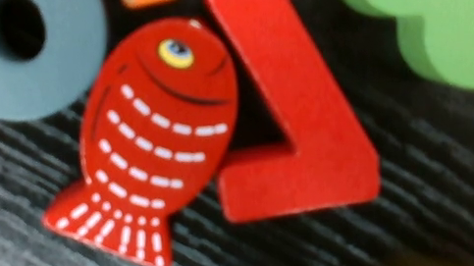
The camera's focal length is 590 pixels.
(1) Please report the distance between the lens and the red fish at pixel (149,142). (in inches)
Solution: Approximately 3.7 inches.
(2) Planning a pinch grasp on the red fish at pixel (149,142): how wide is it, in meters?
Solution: 0.023 meters, roughly.
